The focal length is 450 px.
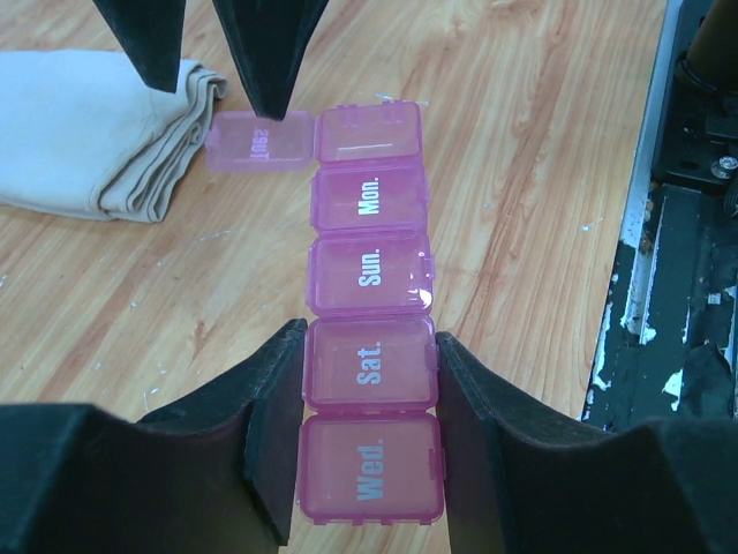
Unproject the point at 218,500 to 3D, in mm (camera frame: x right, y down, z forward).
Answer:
(-23, 31, 64)

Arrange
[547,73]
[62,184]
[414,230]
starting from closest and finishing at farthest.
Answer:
[414,230], [62,184], [547,73]

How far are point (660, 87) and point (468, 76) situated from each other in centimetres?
13.4

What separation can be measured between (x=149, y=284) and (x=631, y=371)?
0.275 m

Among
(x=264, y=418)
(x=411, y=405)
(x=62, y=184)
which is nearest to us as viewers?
(x=264, y=418)

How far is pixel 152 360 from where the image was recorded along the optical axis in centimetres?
25.1

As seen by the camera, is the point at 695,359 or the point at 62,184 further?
the point at 62,184

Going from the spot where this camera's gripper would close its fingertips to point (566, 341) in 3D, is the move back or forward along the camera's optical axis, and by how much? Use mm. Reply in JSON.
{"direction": "forward", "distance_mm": 83}

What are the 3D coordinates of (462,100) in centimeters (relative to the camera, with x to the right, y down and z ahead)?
(6.3, -13.1, 32.6)

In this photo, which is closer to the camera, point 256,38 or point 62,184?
point 256,38

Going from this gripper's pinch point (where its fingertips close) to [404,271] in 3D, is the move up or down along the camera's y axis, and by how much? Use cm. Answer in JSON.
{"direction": "up", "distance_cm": 2.1}

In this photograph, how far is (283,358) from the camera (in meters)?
0.110

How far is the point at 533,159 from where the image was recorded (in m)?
0.293

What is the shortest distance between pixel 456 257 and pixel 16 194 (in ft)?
0.943

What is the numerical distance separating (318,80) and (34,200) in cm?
21.6

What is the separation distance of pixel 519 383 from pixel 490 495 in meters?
0.158

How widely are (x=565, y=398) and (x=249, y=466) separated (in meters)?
0.184

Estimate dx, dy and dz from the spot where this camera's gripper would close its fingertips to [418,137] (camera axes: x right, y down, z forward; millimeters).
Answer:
(16, -69, 9)

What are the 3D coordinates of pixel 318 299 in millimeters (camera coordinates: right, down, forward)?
(-18, 6, 140)

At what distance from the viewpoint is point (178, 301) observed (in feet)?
0.877

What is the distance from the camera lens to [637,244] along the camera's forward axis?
0.257m

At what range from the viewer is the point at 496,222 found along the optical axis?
27.3cm

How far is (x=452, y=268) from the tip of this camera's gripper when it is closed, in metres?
0.122

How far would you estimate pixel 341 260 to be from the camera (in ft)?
0.471

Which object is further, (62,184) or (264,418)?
(62,184)

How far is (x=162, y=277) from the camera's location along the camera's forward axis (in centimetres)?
27.7

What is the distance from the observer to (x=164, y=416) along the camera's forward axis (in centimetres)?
7.3
